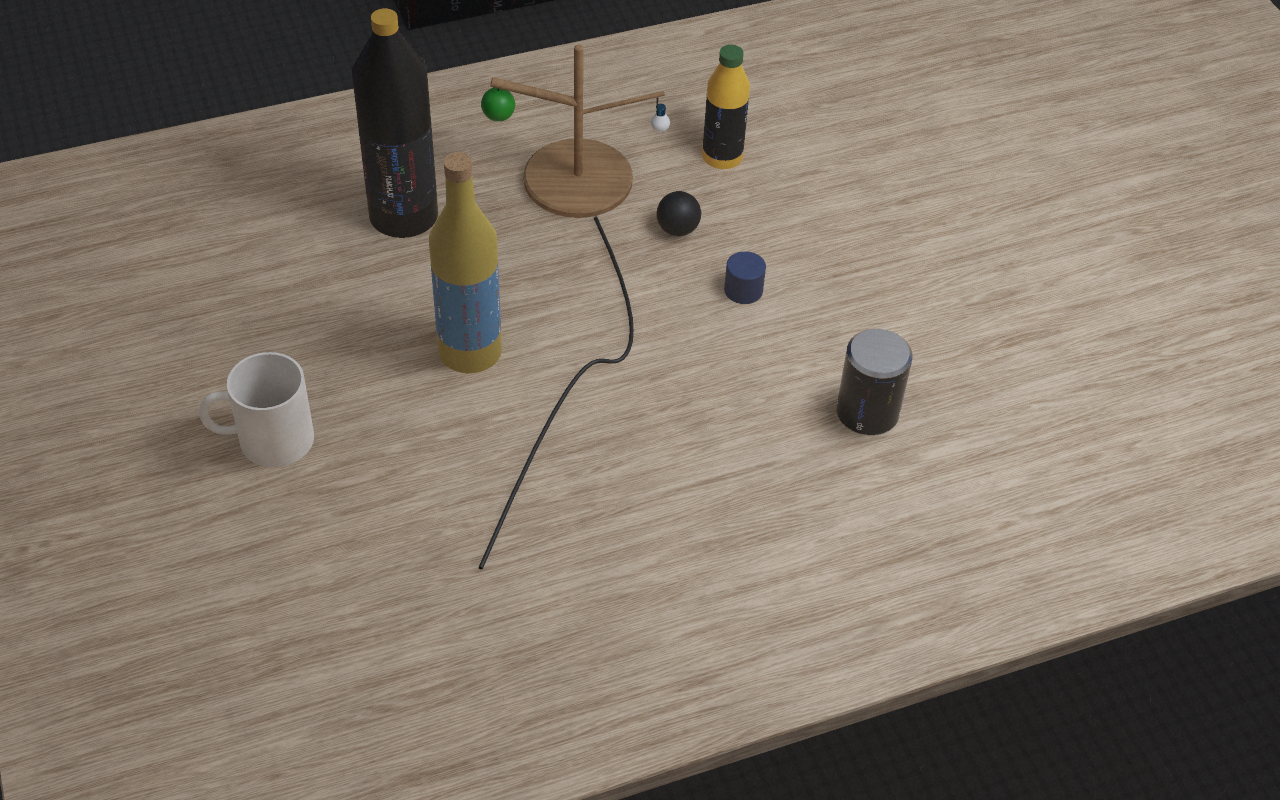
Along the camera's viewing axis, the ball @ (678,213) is 2.2 meters out.
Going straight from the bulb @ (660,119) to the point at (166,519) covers 0.8 meters.
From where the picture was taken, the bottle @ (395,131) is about 2.1 meters away.
